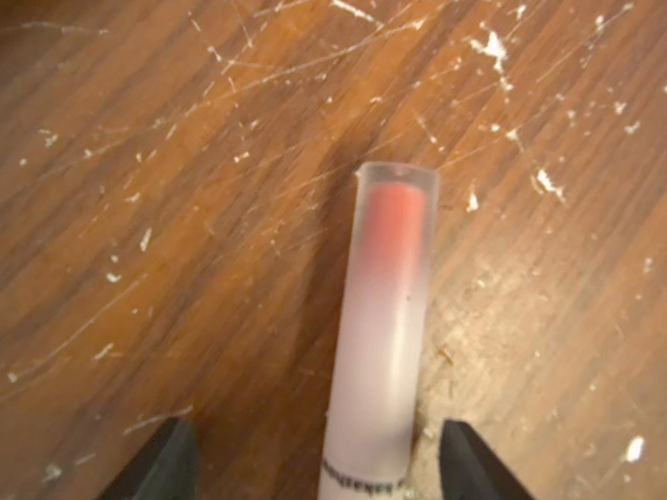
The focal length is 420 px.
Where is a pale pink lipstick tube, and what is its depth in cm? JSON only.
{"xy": [383, 310], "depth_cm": 9.1}
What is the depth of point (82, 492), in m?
0.095
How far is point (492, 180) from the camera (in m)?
0.113
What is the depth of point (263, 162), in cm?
10.4
